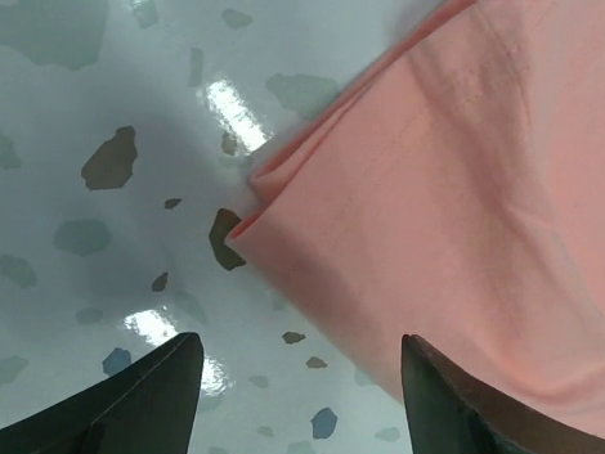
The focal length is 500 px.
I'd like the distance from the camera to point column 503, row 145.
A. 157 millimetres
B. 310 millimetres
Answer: A
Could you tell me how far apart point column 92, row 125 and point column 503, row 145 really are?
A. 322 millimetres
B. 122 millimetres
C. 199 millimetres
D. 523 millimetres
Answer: B
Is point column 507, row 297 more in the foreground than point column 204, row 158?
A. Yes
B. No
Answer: B
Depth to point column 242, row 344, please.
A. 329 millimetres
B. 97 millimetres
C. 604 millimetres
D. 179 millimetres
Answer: D
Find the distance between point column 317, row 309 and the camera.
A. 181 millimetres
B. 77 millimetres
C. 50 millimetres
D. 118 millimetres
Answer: A
